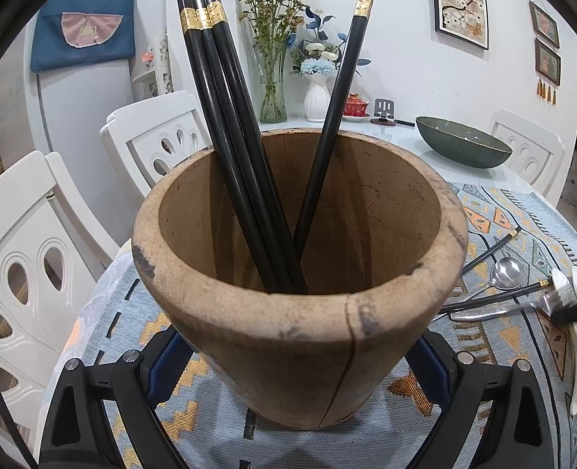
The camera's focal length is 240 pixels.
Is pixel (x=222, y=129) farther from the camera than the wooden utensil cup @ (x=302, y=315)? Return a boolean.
true

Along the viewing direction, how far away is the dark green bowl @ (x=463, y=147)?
38.1 cm

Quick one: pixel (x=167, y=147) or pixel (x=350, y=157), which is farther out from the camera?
pixel (x=167, y=147)

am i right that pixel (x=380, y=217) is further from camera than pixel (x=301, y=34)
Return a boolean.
false

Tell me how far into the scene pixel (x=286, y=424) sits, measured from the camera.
9.6 cm

